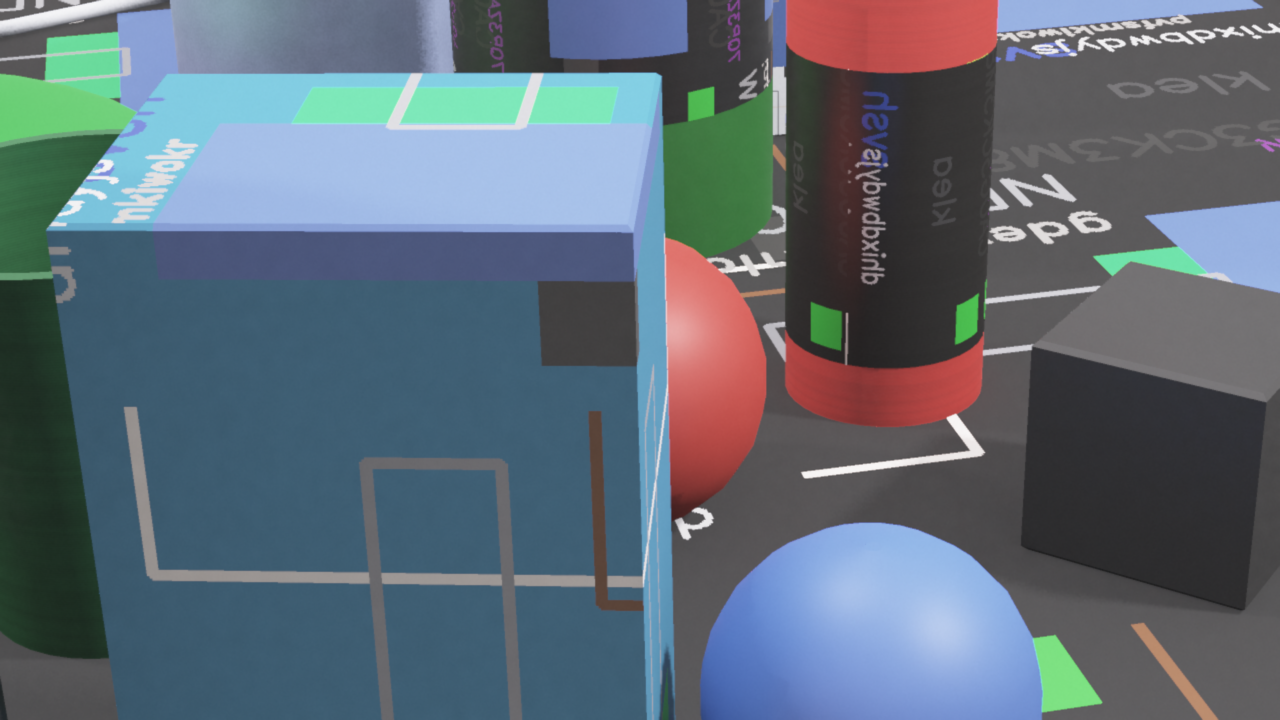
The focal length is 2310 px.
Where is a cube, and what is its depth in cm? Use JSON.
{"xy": [1160, 435], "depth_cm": 45.2}
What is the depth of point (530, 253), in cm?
31.6
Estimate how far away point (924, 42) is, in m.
0.49
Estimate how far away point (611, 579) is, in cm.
33.8
